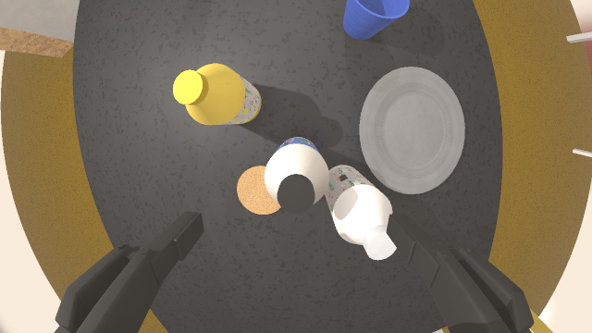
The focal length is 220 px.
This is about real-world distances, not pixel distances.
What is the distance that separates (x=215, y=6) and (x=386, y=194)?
0.460m

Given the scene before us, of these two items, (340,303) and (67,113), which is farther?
(67,113)

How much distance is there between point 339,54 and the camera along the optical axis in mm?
312

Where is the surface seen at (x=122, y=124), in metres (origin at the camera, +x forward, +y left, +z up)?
(0.338, 0.358, 0.087)

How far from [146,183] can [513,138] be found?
1.862 metres

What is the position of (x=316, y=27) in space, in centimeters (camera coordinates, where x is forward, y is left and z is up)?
(30.3, -3.4, 22.9)

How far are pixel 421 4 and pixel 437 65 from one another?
0.130 metres

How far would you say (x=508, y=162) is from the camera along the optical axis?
0.941 m

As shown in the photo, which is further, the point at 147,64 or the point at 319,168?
the point at 147,64

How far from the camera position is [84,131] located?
34.1 centimetres

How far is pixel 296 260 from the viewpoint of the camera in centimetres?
38.8

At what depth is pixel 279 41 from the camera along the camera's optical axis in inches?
12.16

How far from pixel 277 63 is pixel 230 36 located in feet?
0.319

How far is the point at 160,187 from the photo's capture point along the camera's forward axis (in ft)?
1.191

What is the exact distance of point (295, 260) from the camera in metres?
0.388

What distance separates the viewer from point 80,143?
1.139 feet
